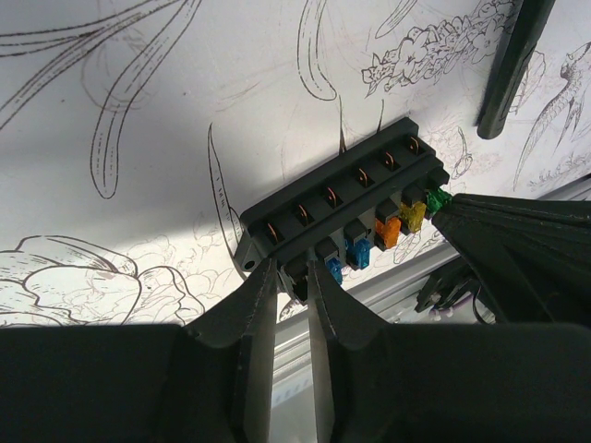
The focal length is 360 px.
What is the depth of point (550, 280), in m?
0.132
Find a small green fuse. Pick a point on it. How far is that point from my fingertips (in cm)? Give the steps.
Where the fingertips would meet: pixel (280, 266), depth ~ 15.0 cm
Small green fuse: pixel (438, 198), depth ~ 16.6 cm
Ahead = object depth - fingertip depth = 16.6 - 15.0 = 1.6 cm
Right of the fingertips ~ 7.2 cm
Down from the fingertips ~ -2.9 cm
Total distance = sqrt(ahead**2 + right**2 + down**2) = sqrt(1.6**2 + 7.2**2 + (-2.9)**2) = 7.9 cm
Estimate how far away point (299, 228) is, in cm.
15.1
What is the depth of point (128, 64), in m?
0.092
